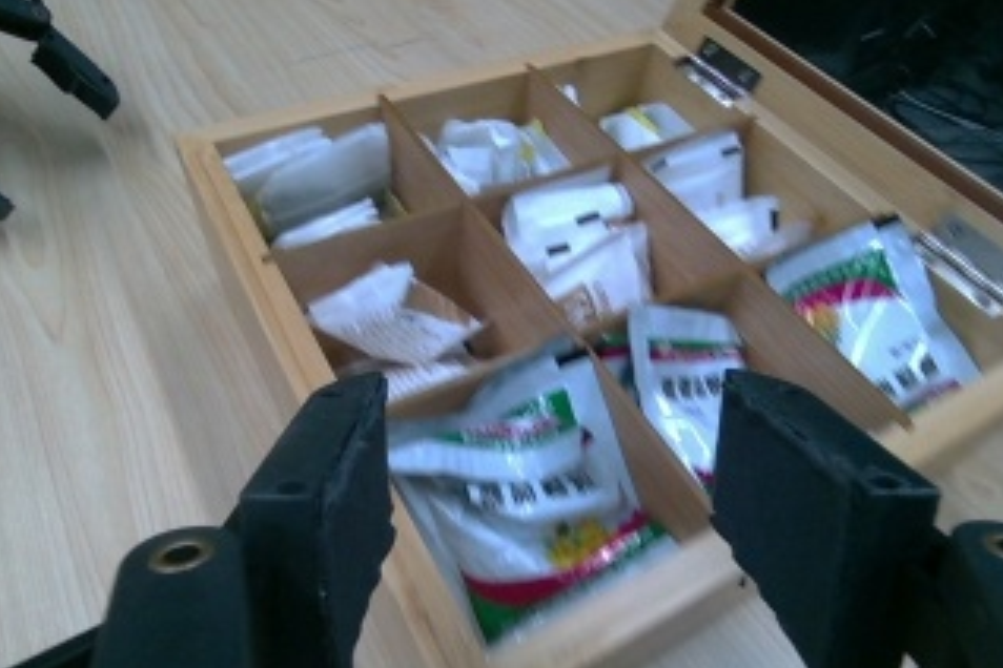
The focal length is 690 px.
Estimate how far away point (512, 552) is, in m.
0.182
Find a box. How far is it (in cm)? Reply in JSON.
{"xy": [850, 171], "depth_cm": 27.0}
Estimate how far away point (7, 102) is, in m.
0.379
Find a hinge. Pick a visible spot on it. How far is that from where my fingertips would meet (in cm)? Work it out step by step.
Where the fingertips would meet: pixel (548, 411), depth ~ 11.2 cm
Hinge: pixel (969, 263), depth ~ 24.2 cm
Ahead = object depth - fingertip depth = 24.2 - 11.2 = 13.0 cm
Right of the fingertips ~ 16.0 cm
Down from the fingertips ~ -4.5 cm
Total distance = sqrt(ahead**2 + right**2 + down**2) = sqrt(13.0**2 + 16.0**2 + (-4.5)**2) = 21.1 cm
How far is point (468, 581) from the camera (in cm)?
18.3
